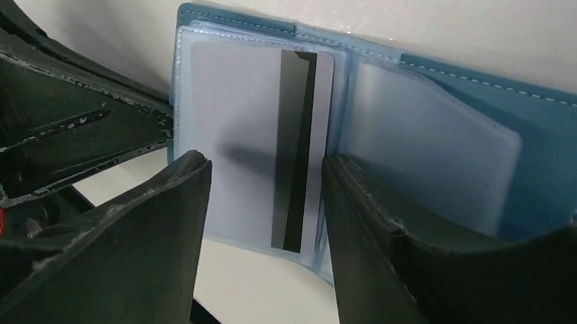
how much to nudge the hand left or right for the grey credit card @ column 244, row 135
Answer: 0.9 centimeters to the left
how far forward along the tool axis is the grey credit card @ column 244, row 135 relative to the finger tips
Answer: about 1.5 centimeters
Should the hand be moved left or right to match up with the card holder @ column 545, row 143?
Answer: right
